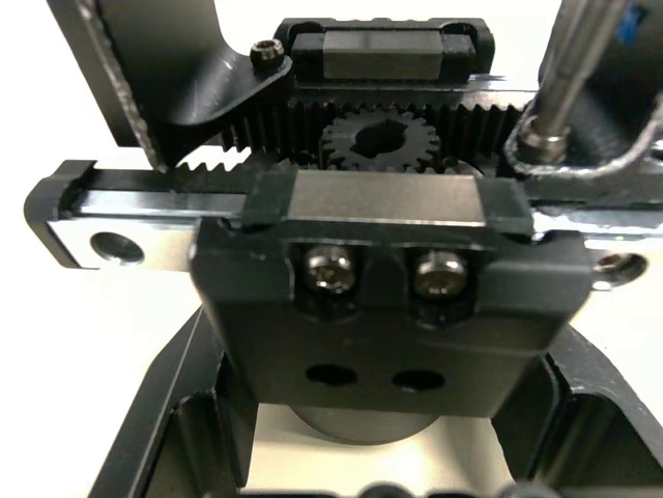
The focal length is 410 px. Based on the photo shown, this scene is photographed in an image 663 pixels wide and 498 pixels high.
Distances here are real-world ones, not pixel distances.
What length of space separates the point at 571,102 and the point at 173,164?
4.8cm

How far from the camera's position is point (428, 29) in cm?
6.6

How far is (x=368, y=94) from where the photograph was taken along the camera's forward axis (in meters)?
0.064

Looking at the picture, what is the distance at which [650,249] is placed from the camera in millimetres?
47

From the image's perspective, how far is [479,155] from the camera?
0.203 ft

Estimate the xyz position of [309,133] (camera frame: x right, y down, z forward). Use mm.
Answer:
(-3, -18, 65)

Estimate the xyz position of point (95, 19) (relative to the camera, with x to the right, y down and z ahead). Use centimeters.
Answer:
(-2.2, -2.1, 3.8)

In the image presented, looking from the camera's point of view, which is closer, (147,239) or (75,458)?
(147,239)

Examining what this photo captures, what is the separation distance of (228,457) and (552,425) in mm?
50

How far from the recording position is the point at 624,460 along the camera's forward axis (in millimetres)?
54

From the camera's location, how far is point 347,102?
0.208 feet

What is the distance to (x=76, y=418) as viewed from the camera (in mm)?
88

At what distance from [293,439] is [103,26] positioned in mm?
81

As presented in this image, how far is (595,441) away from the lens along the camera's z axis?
0.190ft

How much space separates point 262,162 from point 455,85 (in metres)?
0.032

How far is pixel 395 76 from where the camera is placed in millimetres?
65

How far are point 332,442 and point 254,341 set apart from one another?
0.169 feet

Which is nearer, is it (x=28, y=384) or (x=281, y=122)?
(x=281, y=122)

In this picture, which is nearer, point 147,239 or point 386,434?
point 147,239

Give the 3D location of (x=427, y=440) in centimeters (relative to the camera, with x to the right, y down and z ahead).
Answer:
(2.1, 4.2, 8.7)

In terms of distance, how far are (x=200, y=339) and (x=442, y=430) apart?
0.185ft
